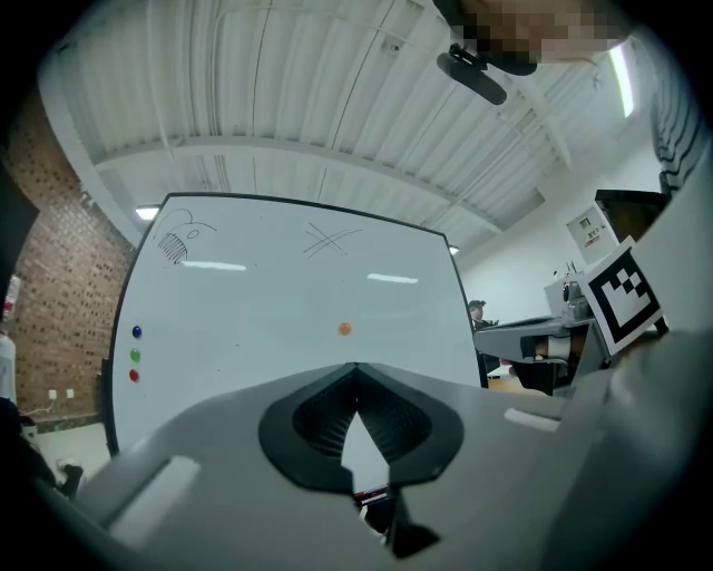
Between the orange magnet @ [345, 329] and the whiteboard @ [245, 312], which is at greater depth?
the orange magnet
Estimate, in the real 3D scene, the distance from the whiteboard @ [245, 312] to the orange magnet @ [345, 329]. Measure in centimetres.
24.9 cm
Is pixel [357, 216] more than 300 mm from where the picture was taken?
yes
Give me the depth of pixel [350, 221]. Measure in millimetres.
578 mm
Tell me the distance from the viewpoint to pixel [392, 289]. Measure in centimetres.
53.0 cm
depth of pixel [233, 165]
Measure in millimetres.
1239 mm
